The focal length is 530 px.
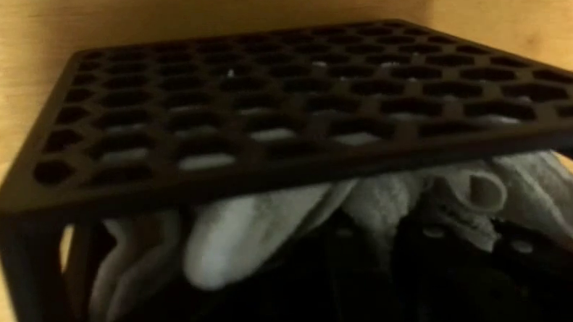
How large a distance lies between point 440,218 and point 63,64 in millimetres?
149

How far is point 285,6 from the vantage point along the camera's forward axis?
0.216 meters

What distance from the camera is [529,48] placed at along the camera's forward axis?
253 millimetres

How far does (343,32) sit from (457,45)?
0.164 ft

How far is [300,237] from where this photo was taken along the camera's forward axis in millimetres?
127

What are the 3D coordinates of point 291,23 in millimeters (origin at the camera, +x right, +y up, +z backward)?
(2, 57, -219)

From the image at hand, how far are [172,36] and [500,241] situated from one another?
142 millimetres

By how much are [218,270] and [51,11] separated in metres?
0.136

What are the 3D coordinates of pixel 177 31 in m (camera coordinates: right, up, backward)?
(-0.043, 0.052, -0.208)

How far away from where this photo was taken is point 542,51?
0.256 meters

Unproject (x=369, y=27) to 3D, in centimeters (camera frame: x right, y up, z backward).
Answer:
(3.2, 5.3, -20.7)

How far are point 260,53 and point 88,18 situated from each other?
7.4 centimetres

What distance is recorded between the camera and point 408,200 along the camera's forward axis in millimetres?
139

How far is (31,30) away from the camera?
0.193 meters

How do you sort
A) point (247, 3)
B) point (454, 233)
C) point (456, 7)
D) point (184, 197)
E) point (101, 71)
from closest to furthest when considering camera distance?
1. point (184, 197)
2. point (454, 233)
3. point (101, 71)
4. point (247, 3)
5. point (456, 7)

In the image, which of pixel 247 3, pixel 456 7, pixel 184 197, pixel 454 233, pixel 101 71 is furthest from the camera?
pixel 456 7

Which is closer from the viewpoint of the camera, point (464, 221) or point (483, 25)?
point (464, 221)

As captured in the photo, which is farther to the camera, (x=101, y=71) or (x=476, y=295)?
(x=101, y=71)

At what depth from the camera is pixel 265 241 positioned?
0.118 metres

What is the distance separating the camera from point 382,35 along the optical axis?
19.1cm

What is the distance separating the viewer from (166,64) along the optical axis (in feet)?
0.547
